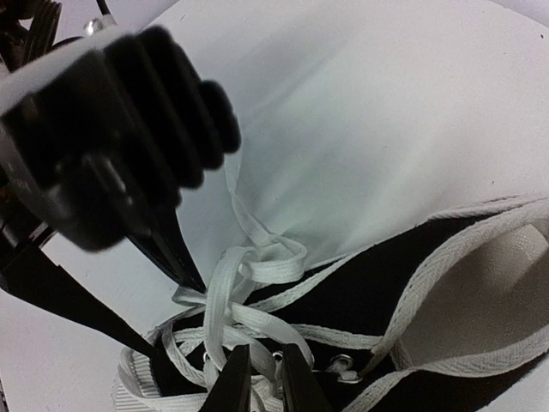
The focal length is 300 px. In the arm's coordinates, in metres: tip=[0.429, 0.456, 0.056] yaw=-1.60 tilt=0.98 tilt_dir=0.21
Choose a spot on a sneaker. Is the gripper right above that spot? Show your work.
Sneaker: at (427, 319)
Where the gripper would land: (268, 356)
Offset right in the image ≈ 0.066 m
Offset up in the image ≈ 0.010 m
Image right, in the arm's axes = (cos(yaw), sin(yaw)) = (cos(-1.60), sin(-1.60)) = (-0.029, -1.000)
Image up, in the arm's axes = (-sin(yaw), cos(yaw)) = (1.000, -0.029)
Move = offset right · image right + offset up · image up = 0.066 · (-0.029, -1.000) + 0.010 · (1.000, -0.029) = (0.008, -0.066) m
Target = tip + move = (0.429, 0.456) + (0.008, -0.066) = (0.437, 0.390) m
Distance to move = √(0.008² + (-0.066)²) = 0.066 m
Lined up (within 0.02 m)? 0.066 ≥ 0.02, so no
